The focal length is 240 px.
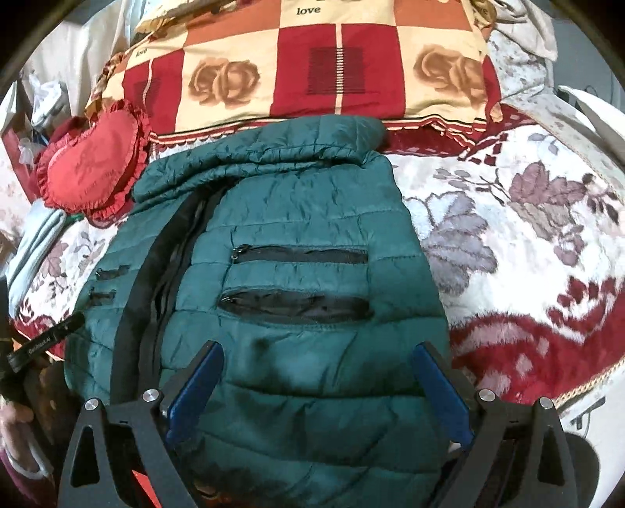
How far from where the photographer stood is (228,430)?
127 mm

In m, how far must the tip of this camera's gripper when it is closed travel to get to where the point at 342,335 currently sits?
0.02

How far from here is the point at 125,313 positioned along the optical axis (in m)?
0.18

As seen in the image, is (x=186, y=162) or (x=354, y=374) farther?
(x=186, y=162)

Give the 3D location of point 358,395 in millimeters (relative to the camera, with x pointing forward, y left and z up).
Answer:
(120, -24, -65)

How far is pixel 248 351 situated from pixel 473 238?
0.723 ft

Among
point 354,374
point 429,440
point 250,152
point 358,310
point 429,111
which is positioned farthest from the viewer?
point 429,111

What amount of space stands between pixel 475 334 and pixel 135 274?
0.32 metres

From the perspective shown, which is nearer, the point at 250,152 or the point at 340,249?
the point at 340,249

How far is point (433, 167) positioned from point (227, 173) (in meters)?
0.30

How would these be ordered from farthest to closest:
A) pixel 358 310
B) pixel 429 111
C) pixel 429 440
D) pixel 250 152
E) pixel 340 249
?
pixel 429 111 → pixel 250 152 → pixel 340 249 → pixel 358 310 → pixel 429 440

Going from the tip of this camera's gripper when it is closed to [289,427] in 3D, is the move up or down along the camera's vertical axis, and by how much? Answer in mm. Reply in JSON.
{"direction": "down", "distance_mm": 50}

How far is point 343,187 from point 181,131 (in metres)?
0.51

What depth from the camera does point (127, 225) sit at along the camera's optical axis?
313 mm

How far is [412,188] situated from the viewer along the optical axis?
263 mm

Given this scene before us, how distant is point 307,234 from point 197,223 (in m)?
0.14

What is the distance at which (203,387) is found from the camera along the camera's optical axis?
85 mm

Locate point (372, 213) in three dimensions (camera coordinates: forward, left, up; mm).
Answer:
(195, -48, 54)

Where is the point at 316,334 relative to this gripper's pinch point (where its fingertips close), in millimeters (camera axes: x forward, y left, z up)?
(14, 0, 2)

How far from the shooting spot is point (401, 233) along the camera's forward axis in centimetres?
17.4

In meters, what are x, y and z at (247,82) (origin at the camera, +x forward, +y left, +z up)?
(0.399, 0.154, 0.443)

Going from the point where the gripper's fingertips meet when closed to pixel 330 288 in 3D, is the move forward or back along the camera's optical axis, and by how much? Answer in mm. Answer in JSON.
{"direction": "forward", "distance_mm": 33}

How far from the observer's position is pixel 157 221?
0.27 metres

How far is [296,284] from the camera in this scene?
169 millimetres

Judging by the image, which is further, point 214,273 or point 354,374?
point 214,273

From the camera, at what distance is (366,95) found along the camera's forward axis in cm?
38.0

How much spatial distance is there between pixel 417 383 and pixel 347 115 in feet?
1.22
